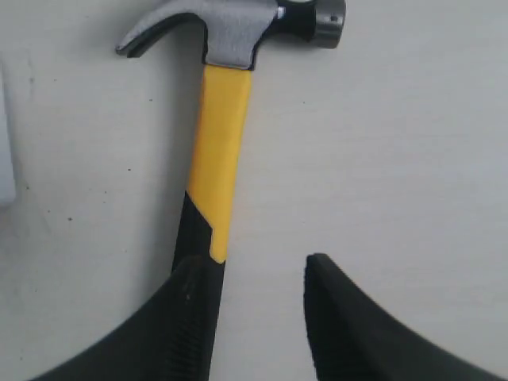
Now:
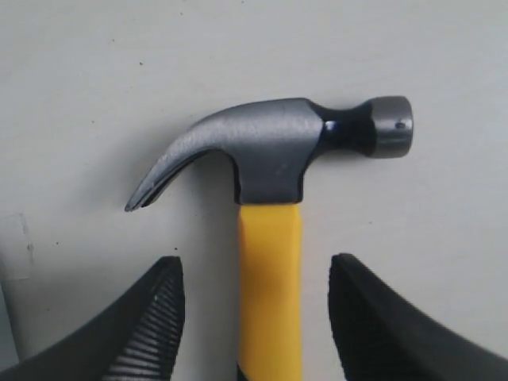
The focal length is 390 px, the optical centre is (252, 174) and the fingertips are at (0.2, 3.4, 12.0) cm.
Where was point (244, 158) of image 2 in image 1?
[213, 24]
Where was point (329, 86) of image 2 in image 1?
out of view
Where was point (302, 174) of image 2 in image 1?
[257, 47]
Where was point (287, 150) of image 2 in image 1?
[247, 23]
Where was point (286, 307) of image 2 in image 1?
[228, 148]
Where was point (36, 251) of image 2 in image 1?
[36, 84]
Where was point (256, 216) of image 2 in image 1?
[217, 75]
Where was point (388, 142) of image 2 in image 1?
[323, 32]
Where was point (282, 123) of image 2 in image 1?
[247, 0]
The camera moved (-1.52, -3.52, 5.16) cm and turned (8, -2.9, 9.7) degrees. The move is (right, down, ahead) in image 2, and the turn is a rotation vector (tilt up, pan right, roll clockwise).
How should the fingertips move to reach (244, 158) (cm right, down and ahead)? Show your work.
Match in image 1: (213, 24)
Lens distortion: small
With the camera's turn undone = (213, 24) rotated by (-8, 2.9, -9.7) degrees = (215, 91)
Disparity in y = 91 - 158 = -67 px
Pixels from centre = 91 - 174 = -83 px
Depth = (focal length * move down - pixels from centre * move ahead) / disparity = (390 * (-3.52) - (-83) * 5.16) / (-67) = (-1372.8 - (-428.28)) / (-67) = -944.52 / (-67) = 14.1 cm
Right of the camera = (x - centre x) * depth / focal length = (244 - 252) * 14.1 / 390 = -0.3 cm
Down from the camera = (y - centre y) * depth / focal length = (158 - 174) * 14.1 / 390 = -0.6 cm
Offset = (right, down, depth) - fingertips = (-0.3, -0.6, 14.1) - (0.2, 3.4, 12.0) = (-0.5, -4.0, 2.1) cm
Is that point where the fingertips would close? no
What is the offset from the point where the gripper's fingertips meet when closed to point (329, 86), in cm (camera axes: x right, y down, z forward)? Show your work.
Match in image 1: out of view, so can't triangulate
Depth: about 16.8 cm
Right of the camera = (x - centre x) * depth / focal length = (329 - 252) * 16.8 / 390 = 3.3 cm
Down from the camera = (y - centre y) * depth / focal length = (86 - 174) * 16.8 / 390 = -3.8 cm
Offset = (right, down, depth) - fingertips = (3.3, -3.8, 16.8) - (0.2, 3.4, 12.0) = (3.1, -7.2, 4.8) cm
Is that point where the fingertips would close? no
